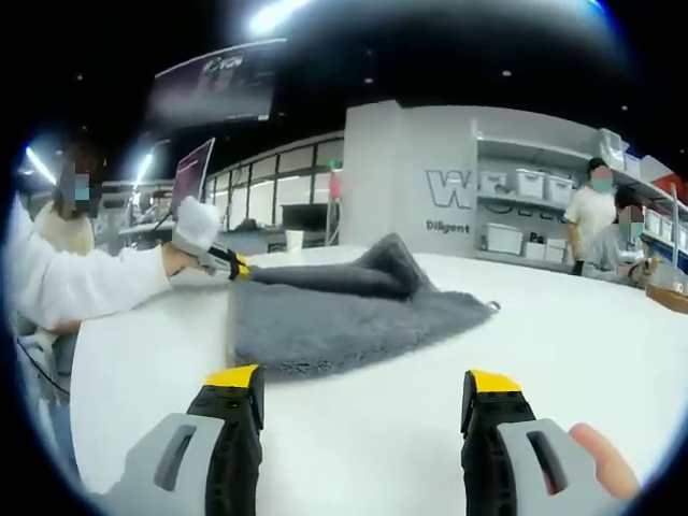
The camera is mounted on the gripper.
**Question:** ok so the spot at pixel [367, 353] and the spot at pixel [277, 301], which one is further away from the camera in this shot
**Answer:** The spot at pixel [277, 301] is deeper.

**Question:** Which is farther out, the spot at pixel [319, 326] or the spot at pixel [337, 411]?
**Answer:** Looks like the spot at pixel [319, 326].

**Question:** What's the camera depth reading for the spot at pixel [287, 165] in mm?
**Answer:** Looks like 4186 millimetres.

